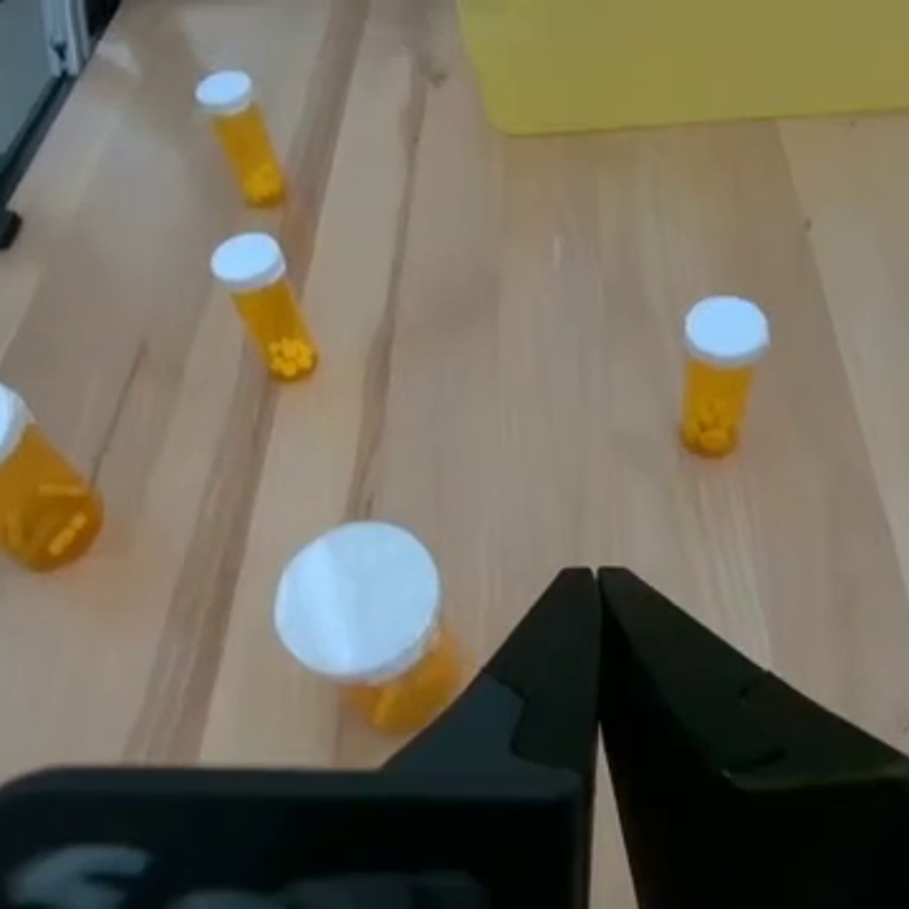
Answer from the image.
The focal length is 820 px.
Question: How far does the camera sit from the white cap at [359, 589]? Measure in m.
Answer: 0.219 m

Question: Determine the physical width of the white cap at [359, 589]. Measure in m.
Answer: 0.044 m

